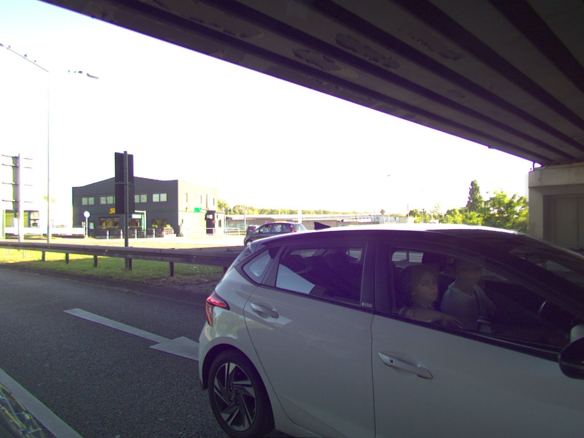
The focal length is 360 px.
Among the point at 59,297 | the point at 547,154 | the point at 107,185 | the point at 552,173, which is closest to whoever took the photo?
the point at 59,297

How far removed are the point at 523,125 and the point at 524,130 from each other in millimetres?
800

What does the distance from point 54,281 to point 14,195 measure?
14449 mm

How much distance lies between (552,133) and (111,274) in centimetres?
1725

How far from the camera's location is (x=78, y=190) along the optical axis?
52510mm

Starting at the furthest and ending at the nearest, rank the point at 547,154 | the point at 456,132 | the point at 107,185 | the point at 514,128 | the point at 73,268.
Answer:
the point at 107,185 → the point at 547,154 → the point at 514,128 → the point at 456,132 → the point at 73,268

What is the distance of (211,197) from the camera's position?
56.3m

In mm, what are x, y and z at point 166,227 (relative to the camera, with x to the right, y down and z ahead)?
(-15599, 1000, 45478)

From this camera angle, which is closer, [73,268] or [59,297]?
[59,297]

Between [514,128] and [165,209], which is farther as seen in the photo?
[165,209]

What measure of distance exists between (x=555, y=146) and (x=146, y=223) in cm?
4550

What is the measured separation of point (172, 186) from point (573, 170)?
4202 centimetres

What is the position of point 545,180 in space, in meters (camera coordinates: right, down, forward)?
(14.64, -2.15, 20.98)

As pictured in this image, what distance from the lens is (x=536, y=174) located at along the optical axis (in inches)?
840

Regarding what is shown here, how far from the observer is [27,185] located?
21512 mm

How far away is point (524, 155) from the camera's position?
1919 centimetres

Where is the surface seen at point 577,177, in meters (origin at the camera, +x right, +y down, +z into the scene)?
(15.74, -2.22, 20.03)

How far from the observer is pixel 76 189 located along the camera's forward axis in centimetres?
5308

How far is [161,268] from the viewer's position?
11091 millimetres

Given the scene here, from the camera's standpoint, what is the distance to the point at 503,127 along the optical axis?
15.0 meters

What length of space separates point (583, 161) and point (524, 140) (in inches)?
291

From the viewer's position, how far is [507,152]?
18.3m

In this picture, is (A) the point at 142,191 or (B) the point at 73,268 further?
(A) the point at 142,191
